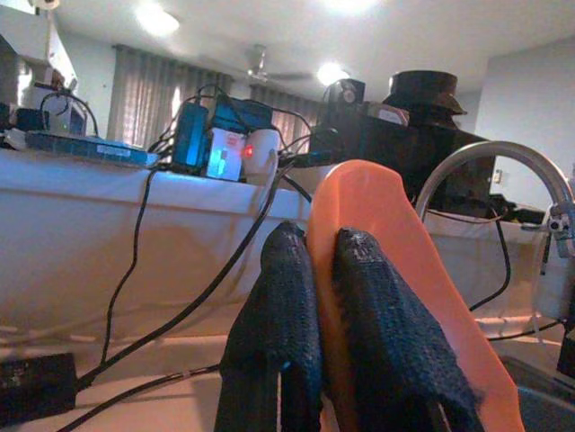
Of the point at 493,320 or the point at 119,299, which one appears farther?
the point at 493,320

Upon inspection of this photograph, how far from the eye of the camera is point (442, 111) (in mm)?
723

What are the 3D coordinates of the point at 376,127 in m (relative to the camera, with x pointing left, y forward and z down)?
(-0.154, 0.644, -0.164)

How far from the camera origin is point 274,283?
0.067m

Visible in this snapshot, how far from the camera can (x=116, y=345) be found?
0.397m

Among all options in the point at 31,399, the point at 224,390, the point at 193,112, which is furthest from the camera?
the point at 193,112

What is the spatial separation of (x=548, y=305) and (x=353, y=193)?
655mm

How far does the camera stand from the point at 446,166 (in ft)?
1.543

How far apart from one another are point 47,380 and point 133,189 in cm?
19.8

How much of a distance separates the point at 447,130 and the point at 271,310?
724 mm

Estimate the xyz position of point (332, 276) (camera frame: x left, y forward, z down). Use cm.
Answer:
(-1.0, 8.2, 1.3)

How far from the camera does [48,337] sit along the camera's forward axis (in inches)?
14.61

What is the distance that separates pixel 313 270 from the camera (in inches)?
3.26

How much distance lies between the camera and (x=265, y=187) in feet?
1.412

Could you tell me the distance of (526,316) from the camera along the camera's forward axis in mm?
751

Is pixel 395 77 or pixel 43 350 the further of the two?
pixel 395 77

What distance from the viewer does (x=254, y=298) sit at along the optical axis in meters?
0.068

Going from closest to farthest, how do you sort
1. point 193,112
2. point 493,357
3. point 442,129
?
point 493,357, point 193,112, point 442,129

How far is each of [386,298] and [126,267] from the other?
0.376m

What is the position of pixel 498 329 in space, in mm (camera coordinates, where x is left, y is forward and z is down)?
(-405, 706, 213)

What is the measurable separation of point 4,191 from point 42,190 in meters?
0.029

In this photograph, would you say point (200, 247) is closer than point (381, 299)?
No
